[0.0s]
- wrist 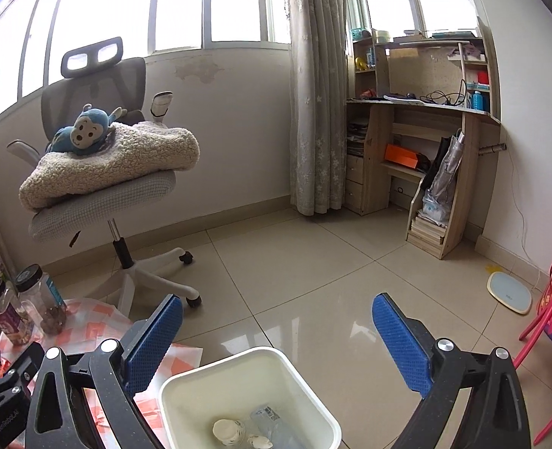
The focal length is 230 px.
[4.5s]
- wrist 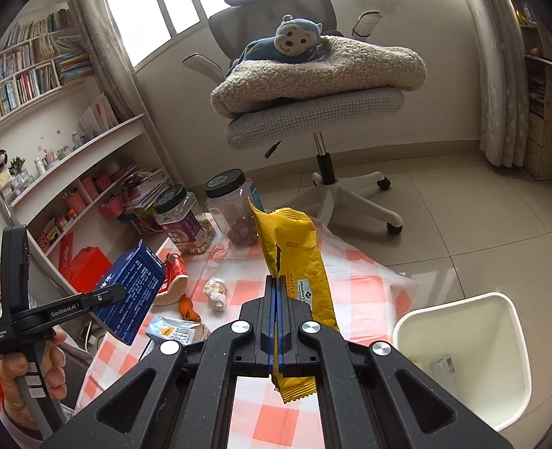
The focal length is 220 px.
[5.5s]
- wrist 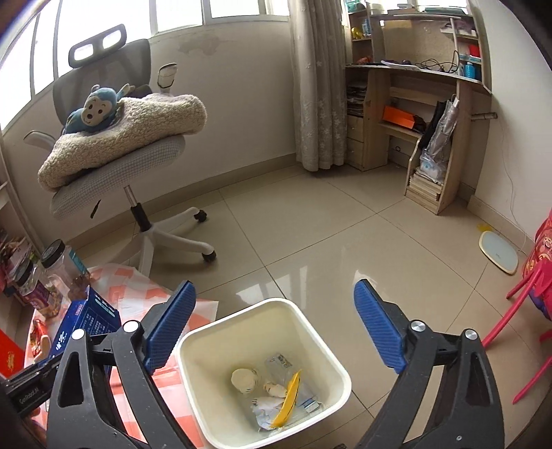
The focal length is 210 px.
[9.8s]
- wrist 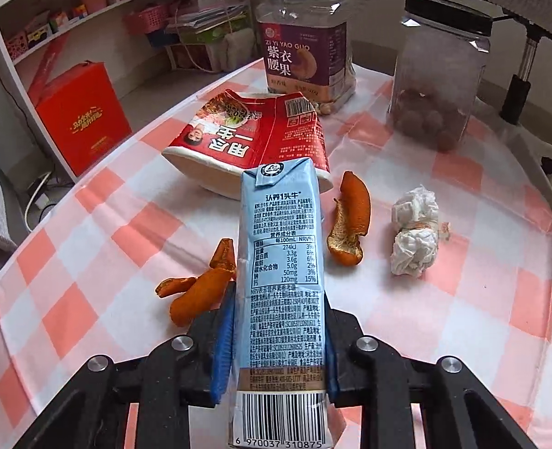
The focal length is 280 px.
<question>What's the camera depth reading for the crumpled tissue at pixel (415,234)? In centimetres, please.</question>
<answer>about 17.8 cm</answer>
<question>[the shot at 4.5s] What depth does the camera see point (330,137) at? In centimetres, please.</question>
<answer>about 118.3 cm</answer>
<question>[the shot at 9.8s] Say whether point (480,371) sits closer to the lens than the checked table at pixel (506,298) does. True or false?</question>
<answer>true</answer>
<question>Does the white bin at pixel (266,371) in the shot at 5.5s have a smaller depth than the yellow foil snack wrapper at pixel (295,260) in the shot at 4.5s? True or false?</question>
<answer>false</answer>
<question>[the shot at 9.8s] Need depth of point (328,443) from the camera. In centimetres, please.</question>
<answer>about 6.4 cm</answer>
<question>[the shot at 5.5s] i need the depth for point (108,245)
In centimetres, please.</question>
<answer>about 100.4 cm</answer>
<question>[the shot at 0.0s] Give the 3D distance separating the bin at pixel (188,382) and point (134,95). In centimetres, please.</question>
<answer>about 101.4 cm</answer>
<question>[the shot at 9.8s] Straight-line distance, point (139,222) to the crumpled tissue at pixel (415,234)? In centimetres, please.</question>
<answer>about 23.7 cm</answer>
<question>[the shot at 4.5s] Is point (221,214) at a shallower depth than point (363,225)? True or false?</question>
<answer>true</answer>
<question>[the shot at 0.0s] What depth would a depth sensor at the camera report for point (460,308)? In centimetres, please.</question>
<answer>about 64.6 cm</answer>
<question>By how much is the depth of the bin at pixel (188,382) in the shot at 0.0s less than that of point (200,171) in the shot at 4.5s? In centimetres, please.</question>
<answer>115.4 cm</answer>
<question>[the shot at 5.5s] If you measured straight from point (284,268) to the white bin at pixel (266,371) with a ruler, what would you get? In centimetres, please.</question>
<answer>about 39.0 cm</answer>
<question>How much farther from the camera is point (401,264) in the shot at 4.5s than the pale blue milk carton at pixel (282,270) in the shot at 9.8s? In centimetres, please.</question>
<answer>53.1 cm</answer>
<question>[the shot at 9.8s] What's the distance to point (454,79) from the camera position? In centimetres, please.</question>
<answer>about 20.9 cm</answer>
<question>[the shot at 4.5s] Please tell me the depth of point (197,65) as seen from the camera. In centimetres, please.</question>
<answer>about 53.8 cm</answer>
